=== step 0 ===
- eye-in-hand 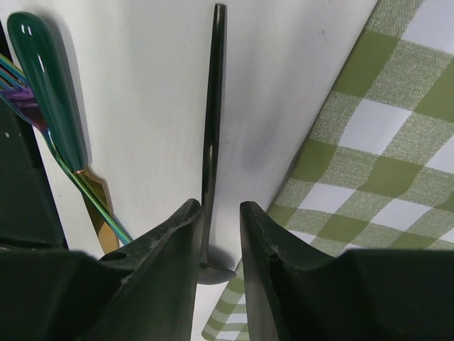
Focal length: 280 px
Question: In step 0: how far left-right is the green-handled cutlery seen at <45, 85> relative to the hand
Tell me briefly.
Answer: 7.4 cm left, roughly.

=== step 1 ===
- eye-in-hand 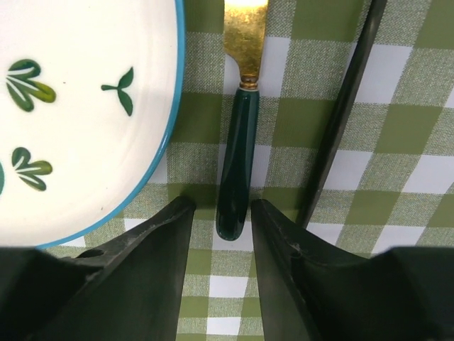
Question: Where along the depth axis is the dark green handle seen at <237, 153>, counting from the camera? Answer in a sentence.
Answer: Its depth is about 12.6 cm.

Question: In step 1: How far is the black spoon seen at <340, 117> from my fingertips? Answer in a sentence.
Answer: It's 7.3 cm.

